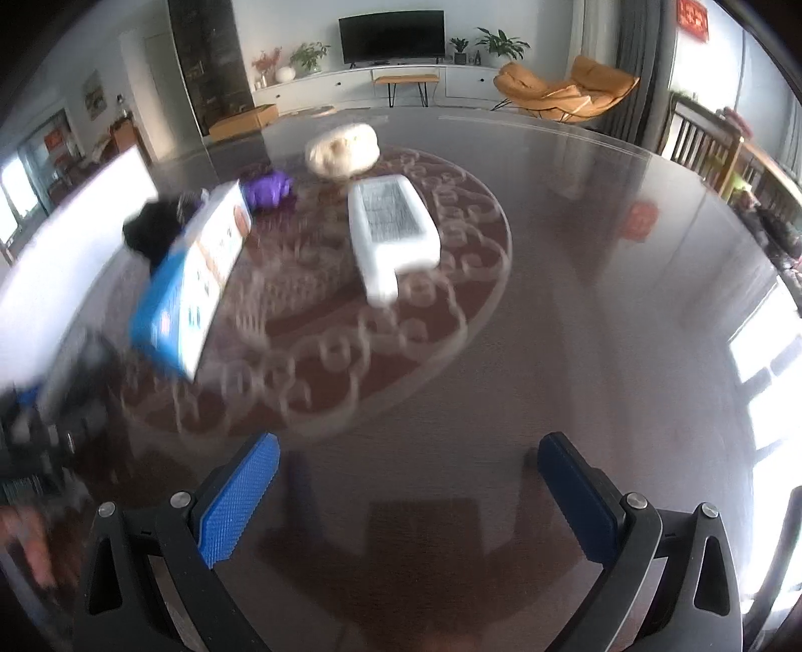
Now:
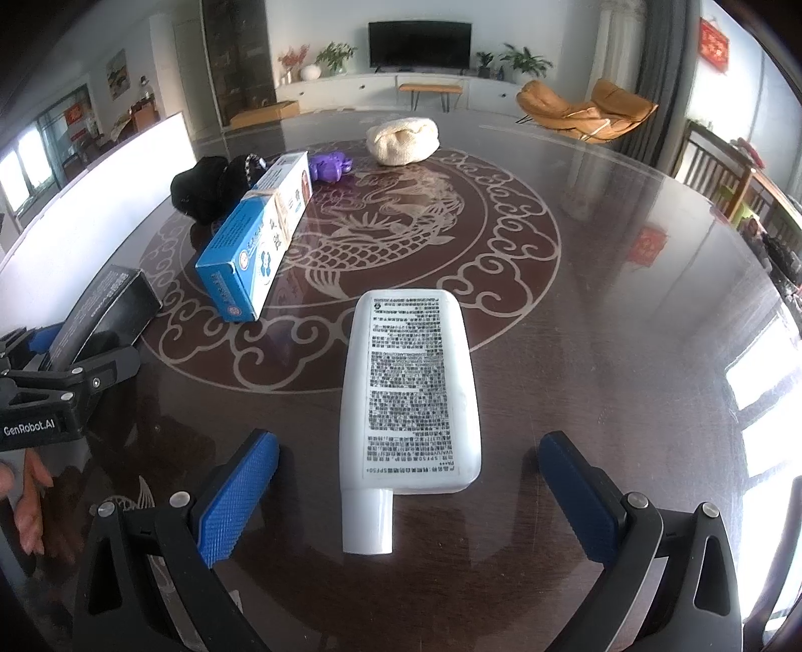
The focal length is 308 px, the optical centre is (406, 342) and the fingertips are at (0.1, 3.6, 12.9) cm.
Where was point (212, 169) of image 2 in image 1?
[155, 213]
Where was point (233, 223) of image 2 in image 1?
[158, 284]
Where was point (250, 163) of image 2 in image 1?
[182, 206]
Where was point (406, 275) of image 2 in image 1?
[328, 310]
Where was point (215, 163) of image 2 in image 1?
[156, 208]
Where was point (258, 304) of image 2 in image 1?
[192, 358]
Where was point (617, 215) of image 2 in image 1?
[607, 194]
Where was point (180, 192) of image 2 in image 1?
[131, 234]
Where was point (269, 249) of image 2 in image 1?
[198, 300]
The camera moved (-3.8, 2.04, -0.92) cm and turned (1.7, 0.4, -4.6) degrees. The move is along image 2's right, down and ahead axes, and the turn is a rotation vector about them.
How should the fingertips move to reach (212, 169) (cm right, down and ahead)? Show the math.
Match in image 1: (155, 213)
Lens distortion: too large to triangulate
Estimated depth ~ 16.7 cm
Right of the camera ~ -14.3 cm
Down from the camera ~ -12.7 cm
From the fingertips = (right, down, depth) - fingertips = (-14.3, -12.7, 16.7) - (0.1, 3.6, 12.9) = (-14.4, -16.3, 3.8) cm
Between the fingers? no
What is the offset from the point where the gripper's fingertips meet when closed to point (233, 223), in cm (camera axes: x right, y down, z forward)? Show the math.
Match in image 1: (158, 284)
Lens distortion: too large to triangulate
Estimated depth ~ 12.6 cm
Right of the camera ~ -8.5 cm
Down from the camera ~ -5.8 cm
From the fingertips = (right, down, depth) - fingertips = (-8.5, -5.8, 12.6) - (0.1, 3.6, 12.9) = (-8.6, -9.4, -0.3) cm
Between the fingers? no
